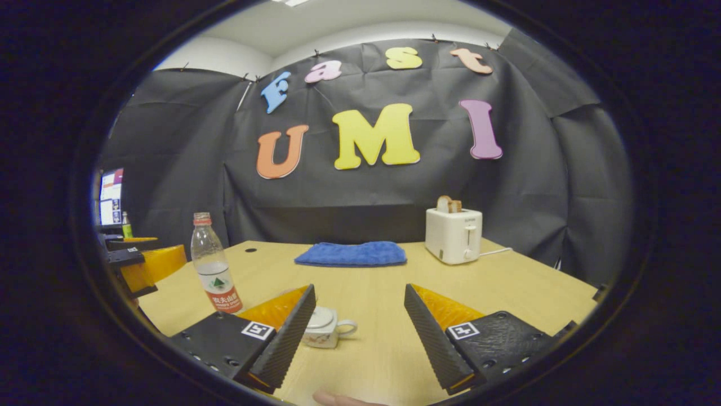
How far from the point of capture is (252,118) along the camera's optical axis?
907 millimetres

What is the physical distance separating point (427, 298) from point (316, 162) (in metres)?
0.845

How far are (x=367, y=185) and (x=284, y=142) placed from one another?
1.768 feet

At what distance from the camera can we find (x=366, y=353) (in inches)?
7.72

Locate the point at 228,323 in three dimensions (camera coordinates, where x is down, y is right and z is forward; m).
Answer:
(0.059, -0.065, 0.061)

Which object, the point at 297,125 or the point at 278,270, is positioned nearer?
the point at 278,270

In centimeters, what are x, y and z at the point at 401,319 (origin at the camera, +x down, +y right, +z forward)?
(19.7, 7.7, 27.6)

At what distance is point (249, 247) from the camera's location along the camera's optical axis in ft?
2.671

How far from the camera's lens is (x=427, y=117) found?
2.087 feet

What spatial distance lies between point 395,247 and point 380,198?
0.246m

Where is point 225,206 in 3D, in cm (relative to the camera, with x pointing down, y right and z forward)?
(-10.4, -87.1, 99.9)

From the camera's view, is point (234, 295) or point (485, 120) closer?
point (234, 295)

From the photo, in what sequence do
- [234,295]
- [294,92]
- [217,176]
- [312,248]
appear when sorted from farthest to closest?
[217,176]
[294,92]
[312,248]
[234,295]

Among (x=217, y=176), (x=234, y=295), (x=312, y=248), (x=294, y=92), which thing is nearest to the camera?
(x=234, y=295)

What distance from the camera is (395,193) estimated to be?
2.428 ft

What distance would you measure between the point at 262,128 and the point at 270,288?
3.409 feet

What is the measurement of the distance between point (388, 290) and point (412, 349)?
8.03 inches

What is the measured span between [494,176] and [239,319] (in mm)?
863

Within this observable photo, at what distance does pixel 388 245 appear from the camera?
2.185ft

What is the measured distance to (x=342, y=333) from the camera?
0.747 feet

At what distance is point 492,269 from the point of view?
403mm

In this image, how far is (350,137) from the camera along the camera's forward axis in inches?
29.94
